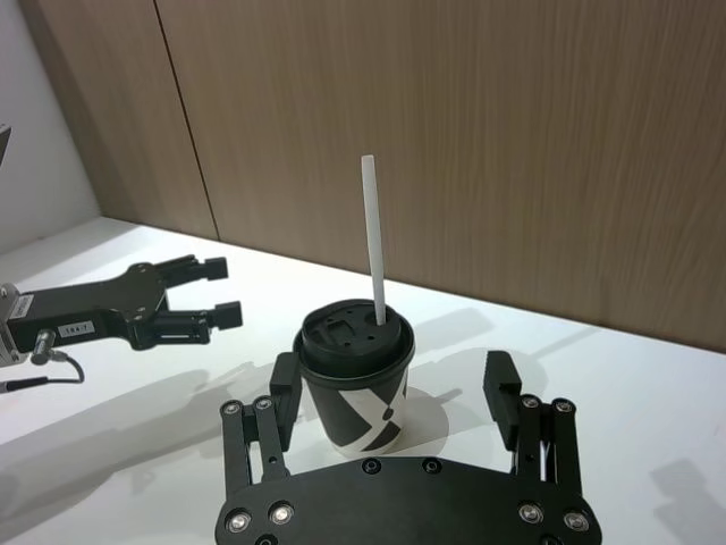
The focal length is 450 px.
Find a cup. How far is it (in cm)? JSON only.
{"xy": [354, 360], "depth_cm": 29.7}
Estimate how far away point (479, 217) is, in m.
0.47
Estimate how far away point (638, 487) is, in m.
0.31
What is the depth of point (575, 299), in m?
0.46
